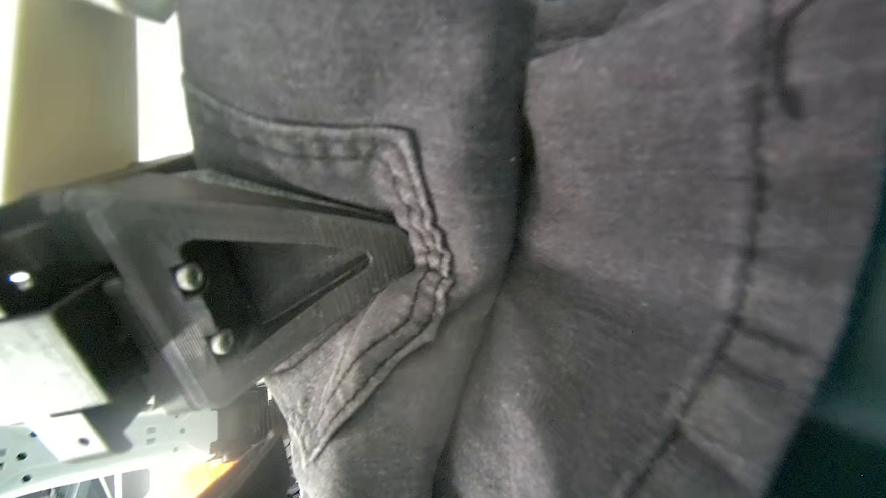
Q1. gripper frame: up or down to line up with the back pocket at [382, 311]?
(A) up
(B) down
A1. (A)

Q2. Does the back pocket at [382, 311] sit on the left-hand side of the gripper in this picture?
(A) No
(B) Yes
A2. (B)

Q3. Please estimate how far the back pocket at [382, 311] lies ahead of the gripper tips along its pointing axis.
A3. 2.6 centimeters

